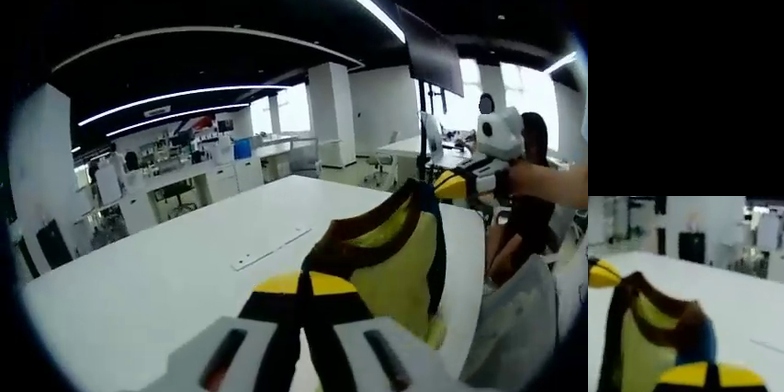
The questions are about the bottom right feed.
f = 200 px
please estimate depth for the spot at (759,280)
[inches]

44.8 inches

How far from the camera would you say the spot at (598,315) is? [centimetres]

71.1 centimetres

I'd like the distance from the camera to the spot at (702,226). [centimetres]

285.5 centimetres

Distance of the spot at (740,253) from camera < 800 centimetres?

yep

